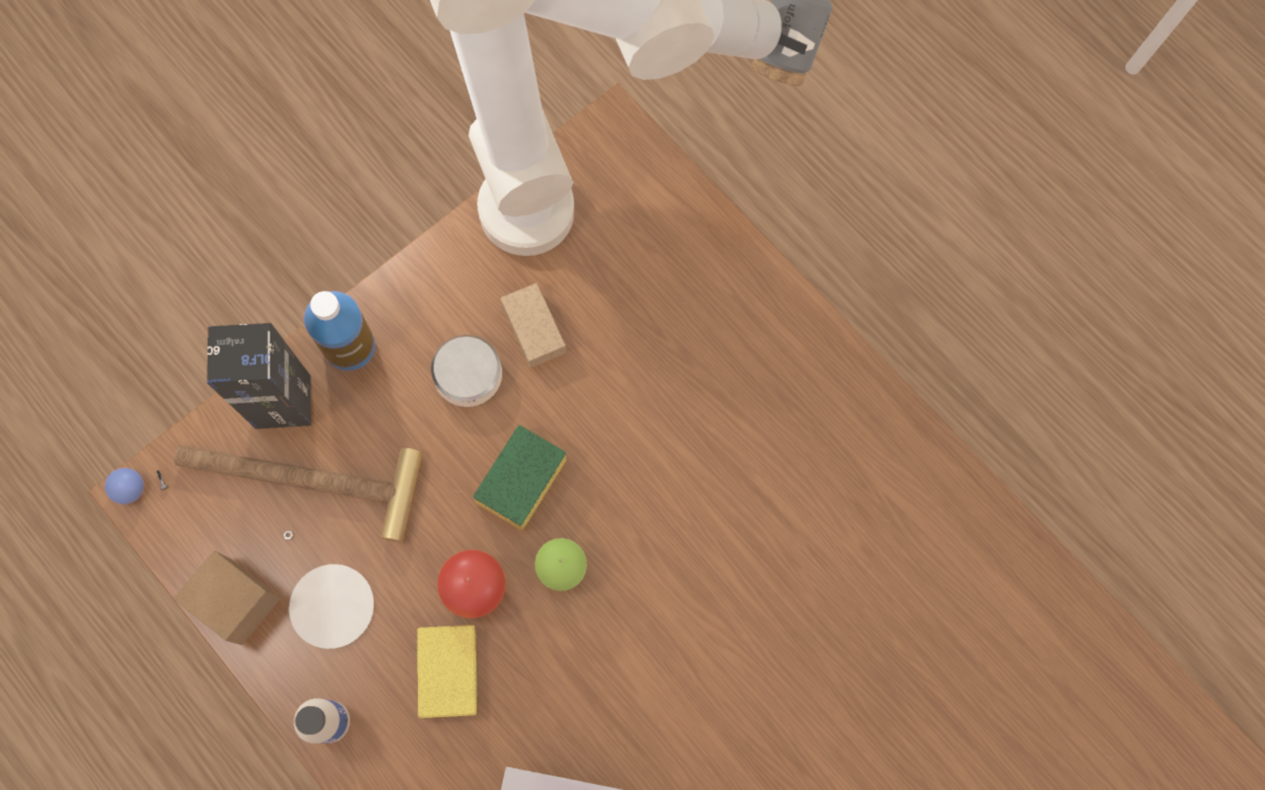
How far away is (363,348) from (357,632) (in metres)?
0.338

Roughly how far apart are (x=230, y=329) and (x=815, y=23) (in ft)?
2.395

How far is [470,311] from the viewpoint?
158.0 centimetres

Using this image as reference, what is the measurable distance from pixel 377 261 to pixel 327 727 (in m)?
1.104

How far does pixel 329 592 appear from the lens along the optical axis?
1476 mm

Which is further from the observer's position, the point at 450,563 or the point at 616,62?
the point at 616,62

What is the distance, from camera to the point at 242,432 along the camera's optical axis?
5.014ft

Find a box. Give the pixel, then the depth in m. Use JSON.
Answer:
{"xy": [533, 325], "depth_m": 1.545}

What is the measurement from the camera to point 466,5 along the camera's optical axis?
1052mm

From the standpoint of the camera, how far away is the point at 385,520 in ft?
4.866

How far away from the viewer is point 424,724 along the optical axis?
144.4cm

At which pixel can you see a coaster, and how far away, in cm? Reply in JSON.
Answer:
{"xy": [331, 606], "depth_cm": 147.2}

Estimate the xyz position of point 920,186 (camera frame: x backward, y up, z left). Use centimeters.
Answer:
(-234.7, 39.2, -54.1)

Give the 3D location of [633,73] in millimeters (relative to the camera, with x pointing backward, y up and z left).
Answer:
(-1269, 326, -2)

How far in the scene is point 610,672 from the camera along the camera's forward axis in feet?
4.810

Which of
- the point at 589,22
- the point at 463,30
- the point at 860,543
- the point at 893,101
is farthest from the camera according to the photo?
the point at 893,101

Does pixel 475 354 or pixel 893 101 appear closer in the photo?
pixel 475 354

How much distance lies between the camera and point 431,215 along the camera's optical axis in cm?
229.7

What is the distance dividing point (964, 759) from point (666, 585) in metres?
0.399
